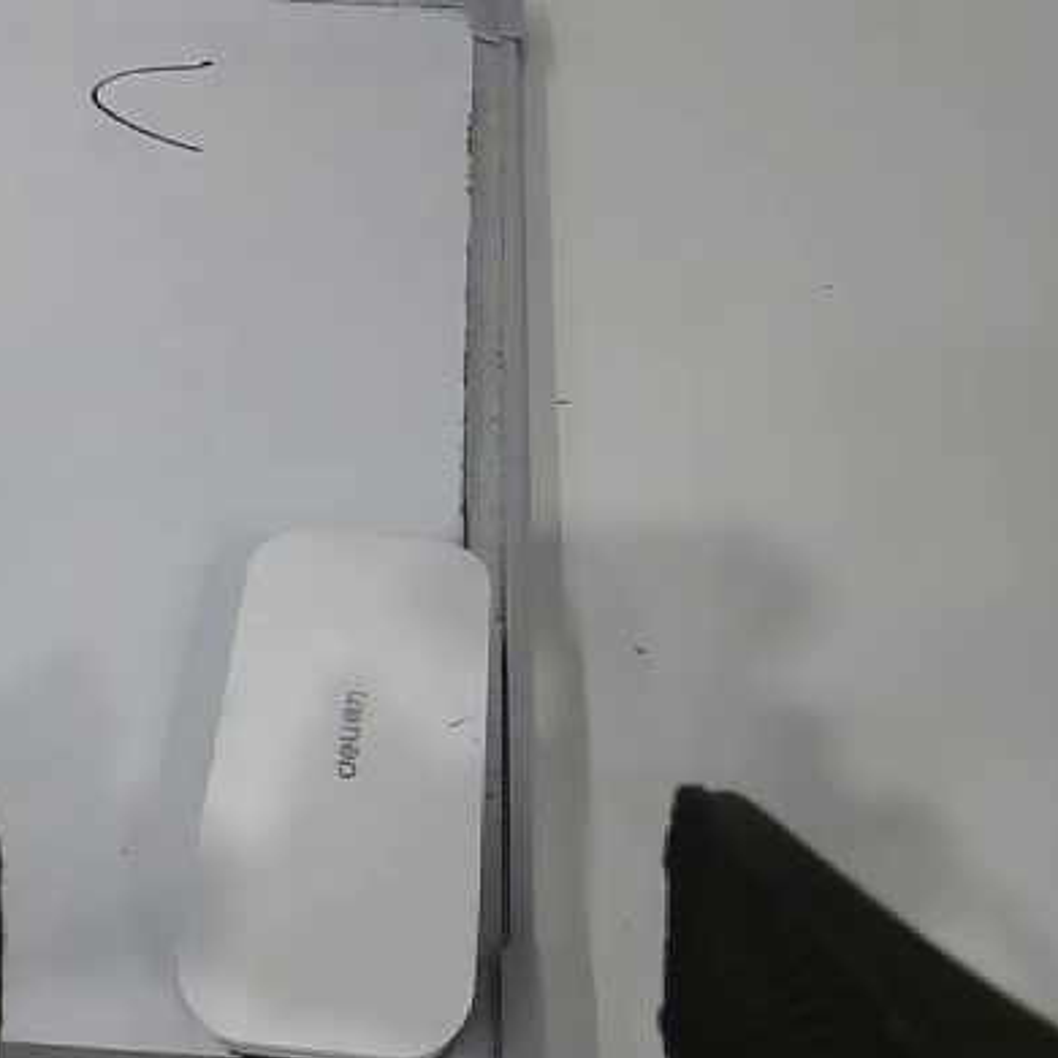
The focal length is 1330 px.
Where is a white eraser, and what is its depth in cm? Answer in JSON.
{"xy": [329, 948], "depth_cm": 27.9}
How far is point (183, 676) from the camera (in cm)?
35.1
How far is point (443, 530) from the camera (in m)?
0.37
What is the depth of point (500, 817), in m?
0.33
